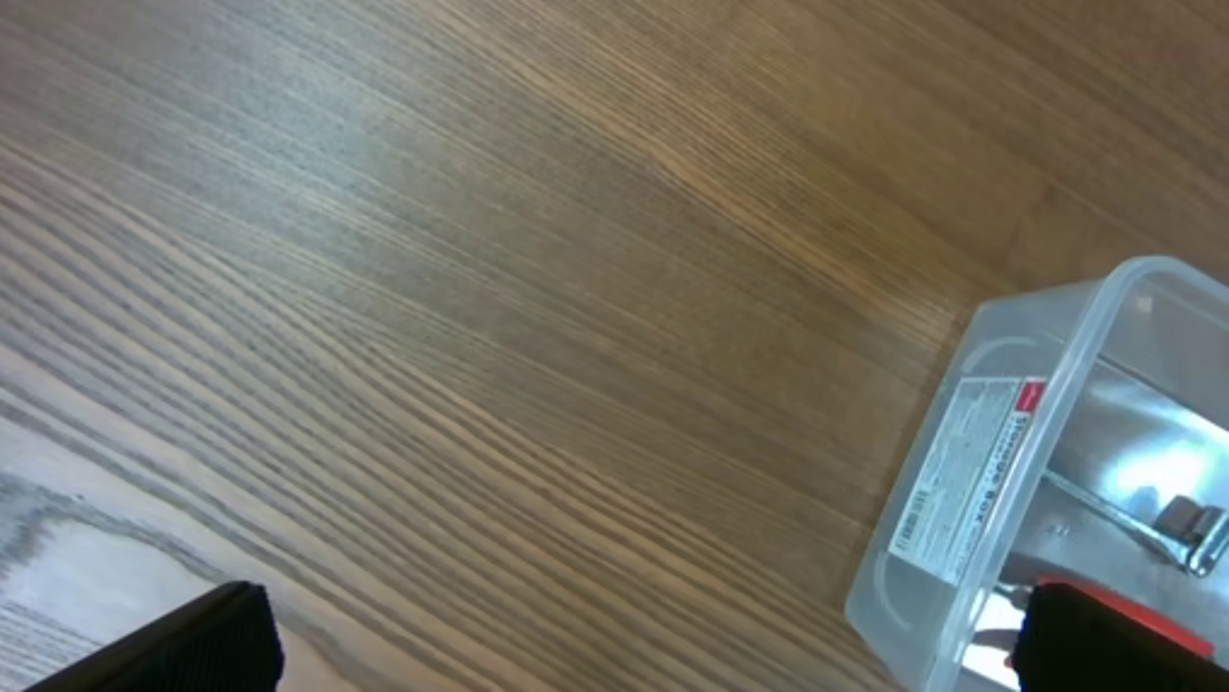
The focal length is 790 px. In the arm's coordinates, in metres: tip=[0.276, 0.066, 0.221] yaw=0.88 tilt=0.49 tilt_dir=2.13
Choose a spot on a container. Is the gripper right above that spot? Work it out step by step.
Container: at (1133, 385)
Spot straight below the gripper: (558, 426)
Error right in the image ≈ 0.271 m
Error up in the image ≈ 0.018 m
Image right, in the arm's axes = (cos(yaw), sin(yaw)) = (cos(0.88), sin(0.88)) = (0.637, 0.771)
Image up, in the arm's axes = (-sin(yaw), cos(yaw)) = (-0.771, 0.637)
Move = error right × image right + error up × image up = 0.271 × (0.637, 0.771) + 0.018 × (-0.771, 0.637) = (0.159, 0.220) m
Goal = tip + move = (0.276, 0.066) + (0.159, 0.220) = (0.435, 0.286) m
Distance to move = √(0.159² + 0.220²) = 0.271 m
Lined up (within 0.02 m)? 0.271 ≥ 0.02, so no
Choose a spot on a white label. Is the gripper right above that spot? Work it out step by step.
White label: at (995, 402)
Spot straight below the gripper: (558, 426)
Error right in the image ≈ 0.161 m
Error up in the image ≈ 0.014 m
Image right, in the arm's axes = (cos(yaw), sin(yaw)) = (cos(0.88), sin(0.88)) = (0.637, 0.771)
Image up, in the arm's axes = (-sin(yaw), cos(yaw)) = (-0.771, 0.637)
Move = error right × image right + error up × image up = 0.161 × (0.637, 0.771) + 0.014 × (-0.771, 0.637) = (0.092, 0.133) m
Goal = tip + move = (0.276, 0.066) + (0.092, 0.133) = (0.368, 0.199) m
Distance to move = √(0.092² + 0.133²) = 0.162 m
Lined up (within 0.02 m)? 0.162 ≥ 0.02, so no
